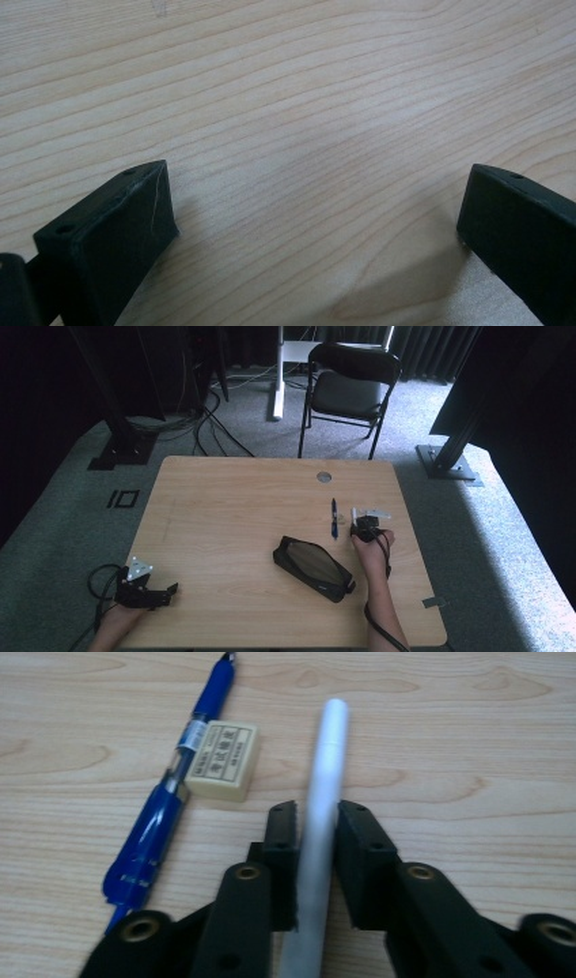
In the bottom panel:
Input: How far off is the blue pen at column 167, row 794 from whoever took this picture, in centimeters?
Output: Roughly 11.4 cm.
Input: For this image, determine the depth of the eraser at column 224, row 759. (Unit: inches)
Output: Roughly 4.6 in.
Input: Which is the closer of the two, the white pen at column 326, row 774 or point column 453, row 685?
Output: The white pen at column 326, row 774.
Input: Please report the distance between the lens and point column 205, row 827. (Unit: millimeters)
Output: Roughly 118 mm.
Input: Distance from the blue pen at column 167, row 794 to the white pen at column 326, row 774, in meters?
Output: Roughly 0.061 m.
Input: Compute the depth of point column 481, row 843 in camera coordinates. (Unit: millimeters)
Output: Roughly 113 mm.
